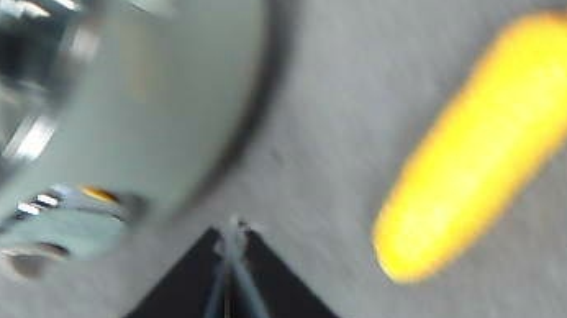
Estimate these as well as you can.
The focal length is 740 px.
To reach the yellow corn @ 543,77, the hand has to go right.
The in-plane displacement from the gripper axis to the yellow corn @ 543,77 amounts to 12.3 centimetres right and 2.6 centimetres down.
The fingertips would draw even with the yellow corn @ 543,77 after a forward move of 16.4 centimetres.
